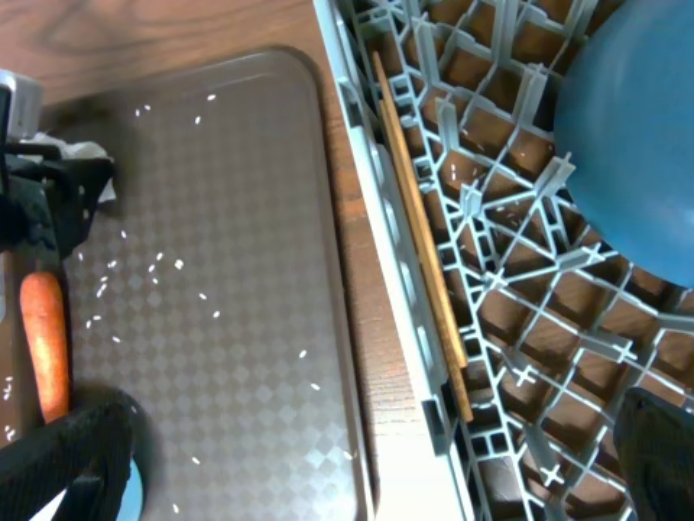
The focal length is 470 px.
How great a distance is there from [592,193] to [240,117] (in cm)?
28.1

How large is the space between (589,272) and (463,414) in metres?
0.131

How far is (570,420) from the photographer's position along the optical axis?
1.037 ft

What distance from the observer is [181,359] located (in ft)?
1.299

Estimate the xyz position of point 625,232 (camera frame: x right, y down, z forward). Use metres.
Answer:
(0.155, -0.016, 0.250)

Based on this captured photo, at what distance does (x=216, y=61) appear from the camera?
1.359 ft

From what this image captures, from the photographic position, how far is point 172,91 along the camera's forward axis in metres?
0.419

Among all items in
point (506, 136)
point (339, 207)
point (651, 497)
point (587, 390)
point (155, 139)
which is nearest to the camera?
point (651, 497)

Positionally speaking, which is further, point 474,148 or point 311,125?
point 311,125

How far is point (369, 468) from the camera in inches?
13.83

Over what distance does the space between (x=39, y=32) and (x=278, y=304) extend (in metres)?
0.361

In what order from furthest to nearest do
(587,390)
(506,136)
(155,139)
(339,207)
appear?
(155,139) → (339,207) → (506,136) → (587,390)

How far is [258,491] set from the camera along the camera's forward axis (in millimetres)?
371

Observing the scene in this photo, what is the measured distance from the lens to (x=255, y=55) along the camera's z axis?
1.316ft

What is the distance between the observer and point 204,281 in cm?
39.6

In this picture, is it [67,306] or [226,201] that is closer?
[226,201]

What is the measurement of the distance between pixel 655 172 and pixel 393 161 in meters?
0.169

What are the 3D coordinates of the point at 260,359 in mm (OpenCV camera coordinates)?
(-68, 79, 379)

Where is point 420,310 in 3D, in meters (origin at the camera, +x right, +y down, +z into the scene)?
(0.045, 0.031, 0.288)

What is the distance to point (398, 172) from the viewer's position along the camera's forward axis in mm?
339

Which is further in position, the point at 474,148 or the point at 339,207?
the point at 339,207

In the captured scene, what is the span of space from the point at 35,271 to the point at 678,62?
0.511 metres

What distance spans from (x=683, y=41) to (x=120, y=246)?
42.9 centimetres
